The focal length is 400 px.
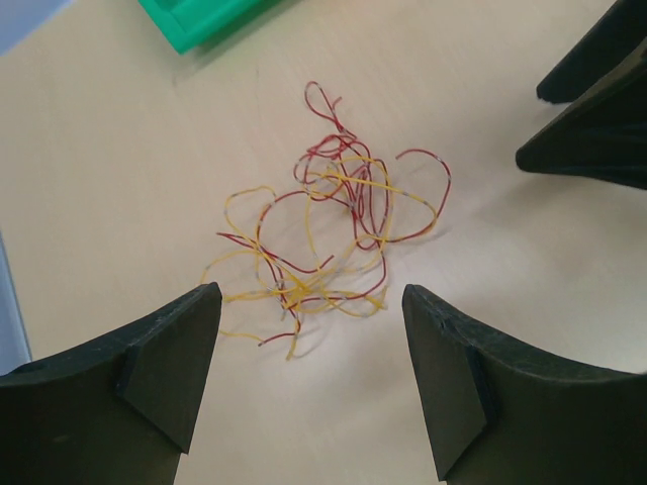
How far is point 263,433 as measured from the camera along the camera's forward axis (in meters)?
0.271

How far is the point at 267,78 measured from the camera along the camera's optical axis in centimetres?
31.8

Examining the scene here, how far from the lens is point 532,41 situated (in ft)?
0.875

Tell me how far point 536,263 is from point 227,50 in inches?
11.49

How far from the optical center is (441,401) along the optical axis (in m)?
0.104

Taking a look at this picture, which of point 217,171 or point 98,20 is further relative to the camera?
point 98,20

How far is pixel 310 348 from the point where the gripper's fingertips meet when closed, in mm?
134

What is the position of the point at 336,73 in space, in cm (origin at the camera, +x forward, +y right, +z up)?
(30.2, 0.8, 13.4)

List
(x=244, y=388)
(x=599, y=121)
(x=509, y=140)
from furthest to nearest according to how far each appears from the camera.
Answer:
1. (x=244, y=388)
2. (x=509, y=140)
3. (x=599, y=121)

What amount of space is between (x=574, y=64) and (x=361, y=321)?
0.620ft

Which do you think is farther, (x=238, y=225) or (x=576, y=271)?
(x=238, y=225)

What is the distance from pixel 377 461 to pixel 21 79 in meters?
0.481

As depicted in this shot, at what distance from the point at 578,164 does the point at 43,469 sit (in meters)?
0.208

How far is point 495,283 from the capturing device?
0.813ft

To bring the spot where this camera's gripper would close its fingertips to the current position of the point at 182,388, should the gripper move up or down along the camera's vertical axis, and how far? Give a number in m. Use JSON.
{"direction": "down", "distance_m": 0.024}

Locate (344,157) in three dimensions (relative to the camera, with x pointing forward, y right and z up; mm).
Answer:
(289, 13, 66)

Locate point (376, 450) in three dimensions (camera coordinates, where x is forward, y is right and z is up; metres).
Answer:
(0.250, 0.032, -0.129)

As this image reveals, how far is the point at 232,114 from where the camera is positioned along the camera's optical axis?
0.321 metres

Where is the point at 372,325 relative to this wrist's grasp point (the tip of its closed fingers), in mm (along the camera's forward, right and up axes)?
(114, 37, -36)

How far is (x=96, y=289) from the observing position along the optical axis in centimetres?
32.9

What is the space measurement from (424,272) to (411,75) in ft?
0.471

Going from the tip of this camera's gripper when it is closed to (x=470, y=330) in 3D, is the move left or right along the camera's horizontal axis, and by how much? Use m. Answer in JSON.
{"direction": "right", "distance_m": 0.041}

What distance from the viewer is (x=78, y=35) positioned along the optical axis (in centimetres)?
38.6

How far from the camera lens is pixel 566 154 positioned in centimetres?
17.5

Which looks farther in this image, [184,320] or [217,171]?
[217,171]

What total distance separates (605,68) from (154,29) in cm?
35.8

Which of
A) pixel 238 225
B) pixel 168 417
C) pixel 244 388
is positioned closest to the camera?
pixel 168 417
